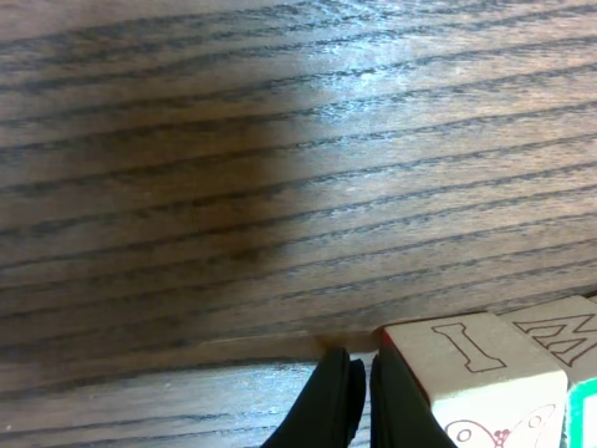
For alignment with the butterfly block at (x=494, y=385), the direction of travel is right.
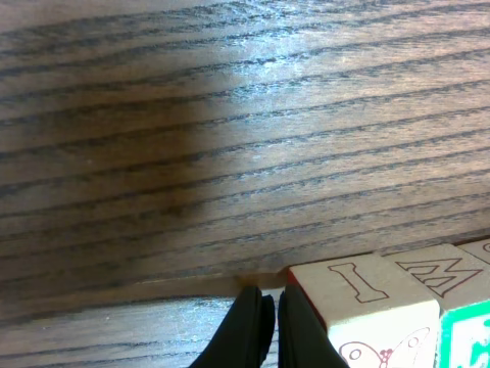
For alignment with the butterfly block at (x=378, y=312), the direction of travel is right.
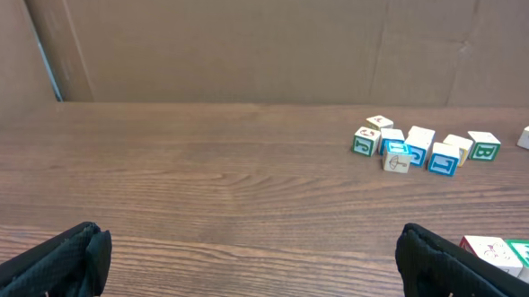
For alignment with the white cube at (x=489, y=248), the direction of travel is right.
